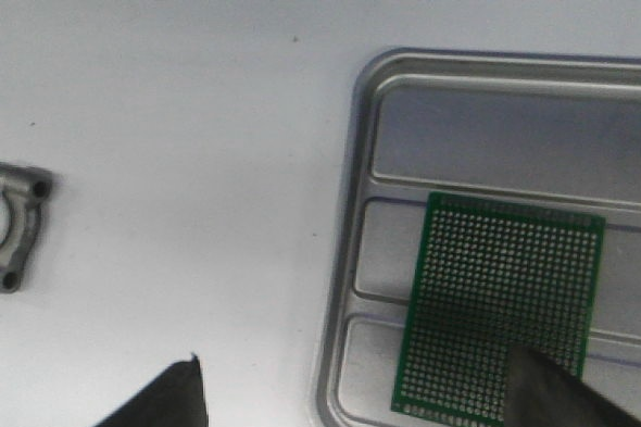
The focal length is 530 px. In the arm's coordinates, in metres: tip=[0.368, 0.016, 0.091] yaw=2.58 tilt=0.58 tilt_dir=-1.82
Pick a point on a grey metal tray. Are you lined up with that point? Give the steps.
Grey metal tray: pixel (592, 136)
Spot straight below the gripper: (400, 375)
Error right in the image ≈ 0.071 m
Error up in the image ≈ 0.082 m
Image right, in the arm's axes = (cos(yaw), sin(yaw)) = (cos(2.58), sin(2.58)) = (-0.846, 0.533)
Image up, in the arm's axes = (-sin(yaw), cos(yaw)) = (-0.533, -0.846)
Move = error right * image right + error up * image up = 0.071 * (-0.846, 0.533) + 0.082 * (-0.533, -0.846) = (-0.104, -0.032) m
Goal = tip + move = (0.368, 0.016) + (-0.104, -0.032) = (0.264, -0.016) m
Length of the move = sqrt((-0.104)^2 + (-0.032)^2) = 0.109 m
Lined up (within 0.02 m)? 0.109 >= 0.02, so no
